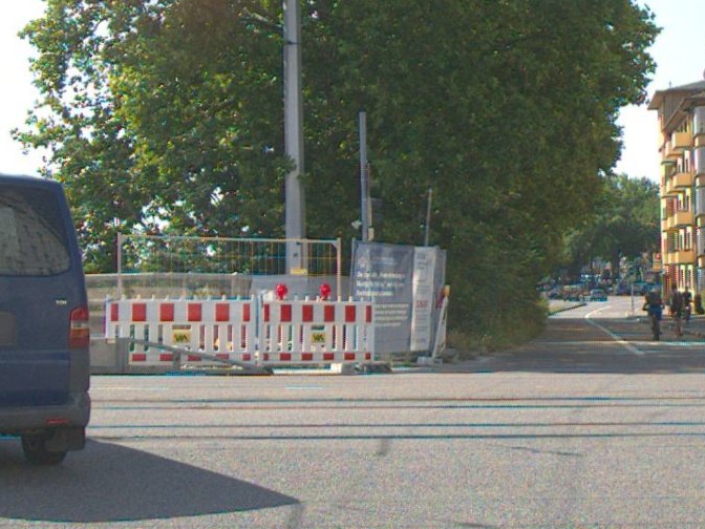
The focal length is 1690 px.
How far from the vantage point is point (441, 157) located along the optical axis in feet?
111

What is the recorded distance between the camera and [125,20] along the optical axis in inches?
1390

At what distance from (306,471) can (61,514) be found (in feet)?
6.82

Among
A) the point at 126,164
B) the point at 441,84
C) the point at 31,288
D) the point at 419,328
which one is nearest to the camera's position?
the point at 31,288

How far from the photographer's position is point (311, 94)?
36.6 m

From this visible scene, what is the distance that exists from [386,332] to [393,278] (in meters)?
0.85

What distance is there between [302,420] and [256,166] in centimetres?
2038

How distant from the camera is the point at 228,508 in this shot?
10048 millimetres

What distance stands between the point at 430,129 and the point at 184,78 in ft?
16.5

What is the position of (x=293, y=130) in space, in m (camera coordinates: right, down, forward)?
(-1.19, -2.59, 34.44)

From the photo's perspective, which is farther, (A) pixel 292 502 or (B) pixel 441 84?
(B) pixel 441 84

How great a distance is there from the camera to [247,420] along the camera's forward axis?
48.6 ft

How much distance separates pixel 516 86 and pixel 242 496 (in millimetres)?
27312

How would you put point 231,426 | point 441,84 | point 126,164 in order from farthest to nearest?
point 126,164 > point 441,84 > point 231,426

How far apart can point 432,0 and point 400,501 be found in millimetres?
25411

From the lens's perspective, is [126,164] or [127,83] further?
[126,164]

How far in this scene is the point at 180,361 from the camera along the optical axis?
81.1 ft

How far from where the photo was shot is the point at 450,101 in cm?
3356

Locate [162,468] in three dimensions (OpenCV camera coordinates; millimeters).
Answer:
(-1291, 1326, 11657)

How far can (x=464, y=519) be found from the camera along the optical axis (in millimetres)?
9528

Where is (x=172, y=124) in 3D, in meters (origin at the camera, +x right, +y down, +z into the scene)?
(-3.73, -2.79, 35.52)

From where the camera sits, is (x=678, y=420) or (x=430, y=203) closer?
(x=678, y=420)

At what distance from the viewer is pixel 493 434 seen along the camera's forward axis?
13.4 metres
